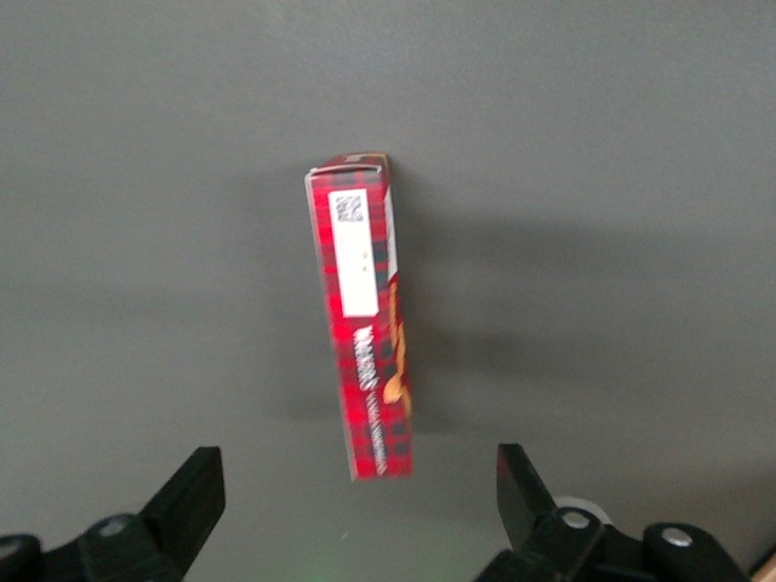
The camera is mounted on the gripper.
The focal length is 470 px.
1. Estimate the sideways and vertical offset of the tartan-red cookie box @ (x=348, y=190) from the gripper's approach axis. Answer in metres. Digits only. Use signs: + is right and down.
[-0.011, -0.094]
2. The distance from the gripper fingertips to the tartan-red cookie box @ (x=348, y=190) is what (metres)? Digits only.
0.149
